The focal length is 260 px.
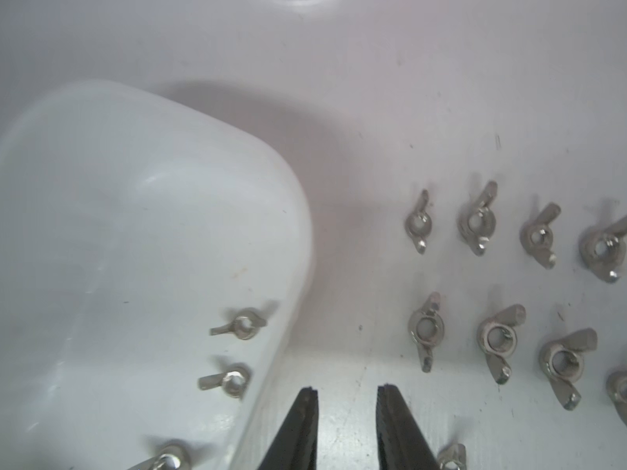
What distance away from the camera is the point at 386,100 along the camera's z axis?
0.586 feet

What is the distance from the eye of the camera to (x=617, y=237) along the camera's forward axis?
150mm

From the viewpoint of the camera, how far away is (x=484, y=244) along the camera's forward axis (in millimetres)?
159

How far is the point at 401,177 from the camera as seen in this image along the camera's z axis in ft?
0.558

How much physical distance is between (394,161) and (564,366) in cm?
14.6

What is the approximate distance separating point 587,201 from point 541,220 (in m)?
0.030

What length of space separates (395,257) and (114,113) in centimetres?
19.3

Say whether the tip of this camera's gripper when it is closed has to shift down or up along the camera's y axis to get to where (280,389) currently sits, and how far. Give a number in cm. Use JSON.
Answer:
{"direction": "down", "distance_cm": 3.3}

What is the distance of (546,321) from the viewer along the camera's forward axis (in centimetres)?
15.0

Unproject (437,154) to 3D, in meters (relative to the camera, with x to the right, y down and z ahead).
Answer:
(0.080, -0.048, 0.170)

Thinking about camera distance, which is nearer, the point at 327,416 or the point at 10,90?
the point at 327,416

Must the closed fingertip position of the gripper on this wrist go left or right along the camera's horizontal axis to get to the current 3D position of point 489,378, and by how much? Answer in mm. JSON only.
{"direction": "right", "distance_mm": 94}

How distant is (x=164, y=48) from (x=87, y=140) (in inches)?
3.41

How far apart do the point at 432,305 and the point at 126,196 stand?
20.2 centimetres

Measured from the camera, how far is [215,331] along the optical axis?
0.160m

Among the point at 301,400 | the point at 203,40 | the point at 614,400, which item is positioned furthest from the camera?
the point at 203,40

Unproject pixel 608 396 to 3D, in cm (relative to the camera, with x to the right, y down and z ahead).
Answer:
(16.4, 8.4, 14.1)

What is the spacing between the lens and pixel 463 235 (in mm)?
160

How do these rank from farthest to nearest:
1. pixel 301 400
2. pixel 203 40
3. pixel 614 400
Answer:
pixel 203 40 → pixel 614 400 → pixel 301 400

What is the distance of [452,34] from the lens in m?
0.180

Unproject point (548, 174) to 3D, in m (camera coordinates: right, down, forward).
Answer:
(0.146, -0.035, 0.162)

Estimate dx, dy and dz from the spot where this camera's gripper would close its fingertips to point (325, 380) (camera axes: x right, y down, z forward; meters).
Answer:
(0.001, 0.027, 0.060)

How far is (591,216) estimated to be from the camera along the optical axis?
15.5 centimetres

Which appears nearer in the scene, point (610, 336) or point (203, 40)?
point (610, 336)

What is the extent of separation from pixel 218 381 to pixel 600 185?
0.841 ft

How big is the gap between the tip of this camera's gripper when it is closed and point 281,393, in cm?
7.4

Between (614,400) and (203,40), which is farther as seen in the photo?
(203,40)
